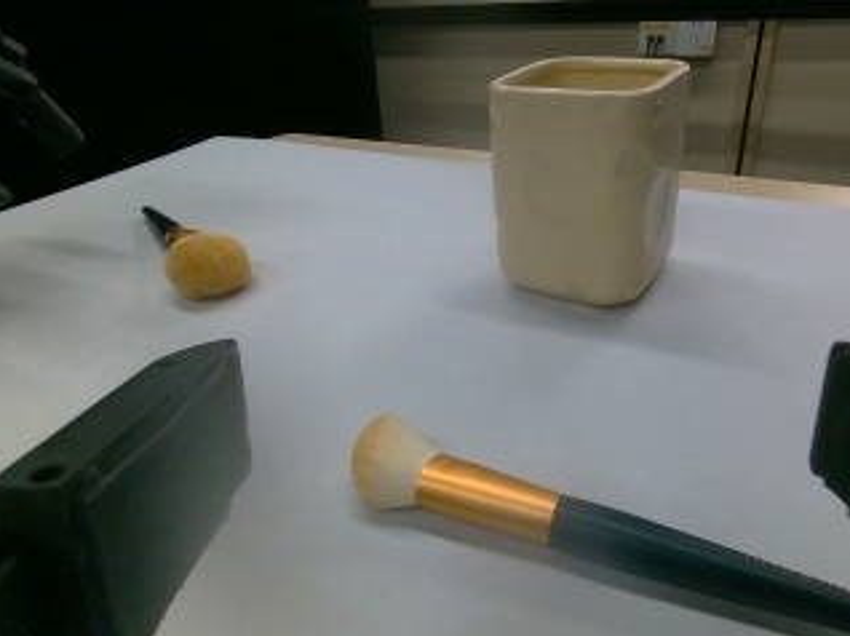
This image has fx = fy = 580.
If the cup at (586, 113) stays put and the pale-bristled brush at (407, 474) is nudged so they separate, which way is the pale-bristled brush at (407, 474) nudged, left or right, as the camera sees it? -> Left
Which direction word would guide someone correctly about where the dark handle at (602, 535) is relative to the copper ferrule at (466, 490), left or right? -> Right
If paint floods the photo upward from the bottom, does the cup at (586, 113) stay clear of it longer than the copper ferrule at (466, 490)? -> Yes
Would cropping away the right half of this picture keep the dark handle at (602, 535) in view? -> No
Tallying items from right to left across the image, does the pale-bristled brush at (407, 474) get tallied before the cup at (586, 113)? -> No
